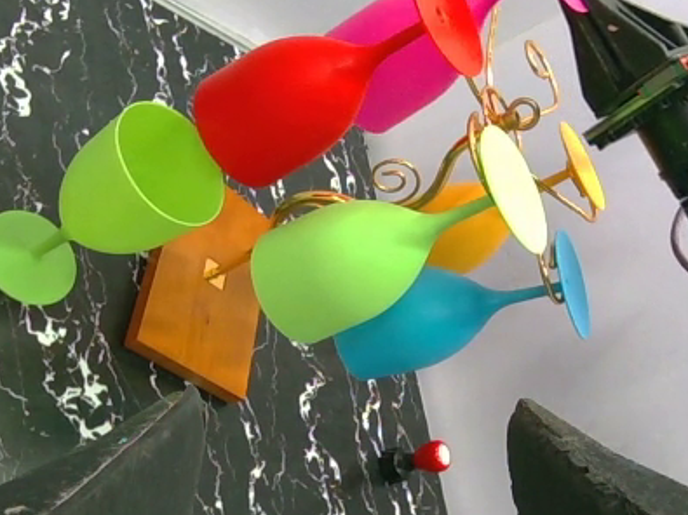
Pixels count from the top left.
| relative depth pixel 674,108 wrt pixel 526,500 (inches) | 12 |
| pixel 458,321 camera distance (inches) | 18 |
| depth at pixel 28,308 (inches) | 20 |
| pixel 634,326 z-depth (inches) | 31 |
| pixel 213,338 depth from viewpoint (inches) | 24 |
